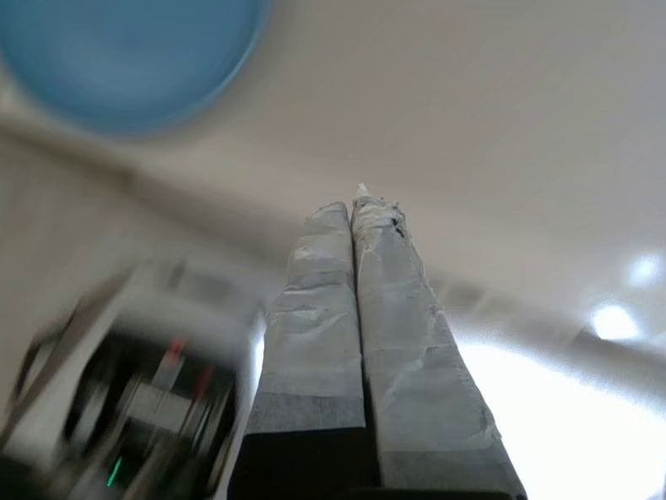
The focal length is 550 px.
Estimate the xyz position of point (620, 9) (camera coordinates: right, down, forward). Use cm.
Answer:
(18.4, -15.4, 35.5)

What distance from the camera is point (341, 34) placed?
1.182 ft

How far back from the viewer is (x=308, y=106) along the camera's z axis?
0.359m

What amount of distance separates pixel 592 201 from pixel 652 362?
0.350ft

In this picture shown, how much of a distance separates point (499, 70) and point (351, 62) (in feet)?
0.314

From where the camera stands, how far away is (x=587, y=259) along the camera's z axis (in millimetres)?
350

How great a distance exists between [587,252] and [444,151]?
11.0 centimetres

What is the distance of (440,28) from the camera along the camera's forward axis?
1.176 ft

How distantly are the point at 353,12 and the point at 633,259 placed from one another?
240 millimetres

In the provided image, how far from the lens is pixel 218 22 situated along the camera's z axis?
0.363m

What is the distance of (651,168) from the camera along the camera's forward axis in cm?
35.1

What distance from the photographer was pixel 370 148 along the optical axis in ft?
1.172

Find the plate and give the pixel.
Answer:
(126,29)

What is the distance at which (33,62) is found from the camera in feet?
1.190

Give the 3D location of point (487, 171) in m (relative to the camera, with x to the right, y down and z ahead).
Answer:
(0.098, -0.050, 0.354)
